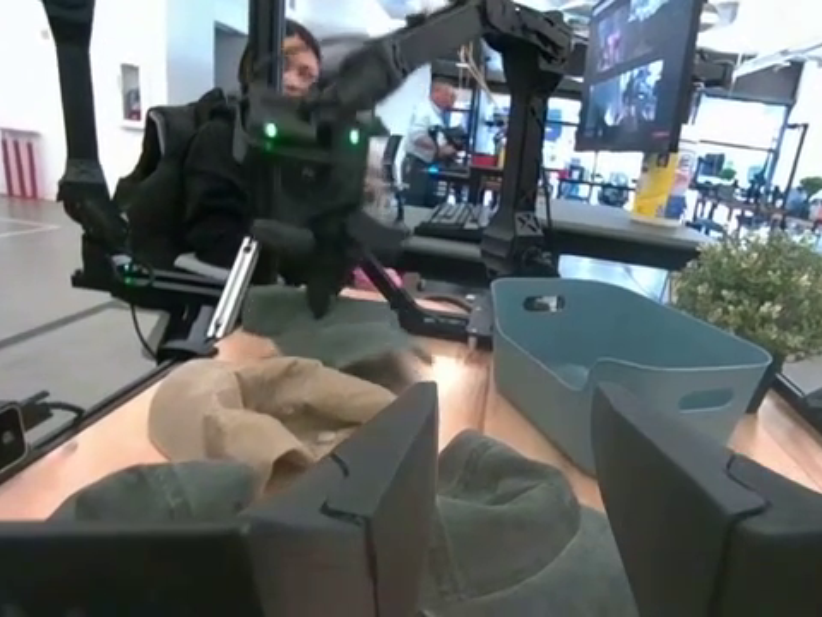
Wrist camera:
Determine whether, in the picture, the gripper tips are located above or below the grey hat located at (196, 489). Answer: In the picture, the gripper tips are above the grey hat located at (196, 489).
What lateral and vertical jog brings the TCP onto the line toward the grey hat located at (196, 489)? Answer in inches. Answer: About 7.0 inches to the left and 6.5 inches down.
